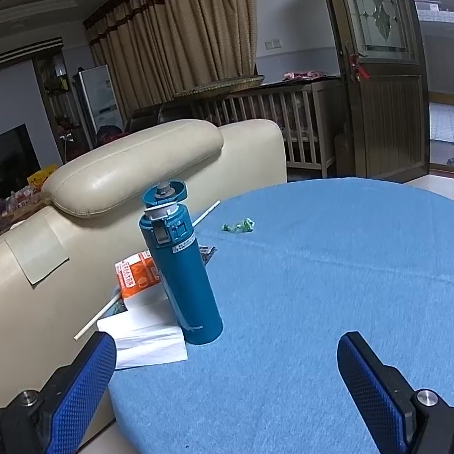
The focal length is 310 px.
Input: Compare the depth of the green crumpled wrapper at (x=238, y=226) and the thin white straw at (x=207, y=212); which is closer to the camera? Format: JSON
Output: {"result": "green crumpled wrapper"}
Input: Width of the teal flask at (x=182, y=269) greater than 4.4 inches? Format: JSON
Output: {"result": false}
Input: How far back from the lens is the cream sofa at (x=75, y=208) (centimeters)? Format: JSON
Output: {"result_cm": 61.5}
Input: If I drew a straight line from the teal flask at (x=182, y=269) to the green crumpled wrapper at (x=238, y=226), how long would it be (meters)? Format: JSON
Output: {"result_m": 0.368}
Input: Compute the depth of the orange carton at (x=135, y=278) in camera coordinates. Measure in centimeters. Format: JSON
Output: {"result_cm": 50.7}
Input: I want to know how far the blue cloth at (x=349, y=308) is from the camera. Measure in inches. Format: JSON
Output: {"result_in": 17.5}
